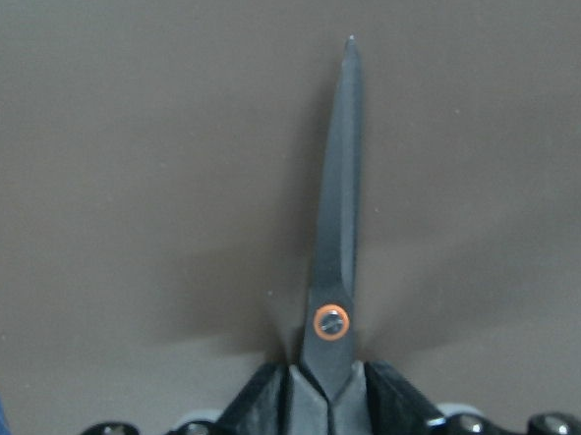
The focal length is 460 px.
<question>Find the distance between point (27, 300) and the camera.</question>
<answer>5.6 in</answer>
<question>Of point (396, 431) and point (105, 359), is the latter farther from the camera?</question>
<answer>yep</answer>
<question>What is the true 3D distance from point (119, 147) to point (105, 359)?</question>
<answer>2.7 in</answer>
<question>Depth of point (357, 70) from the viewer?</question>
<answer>5.3 in</answer>
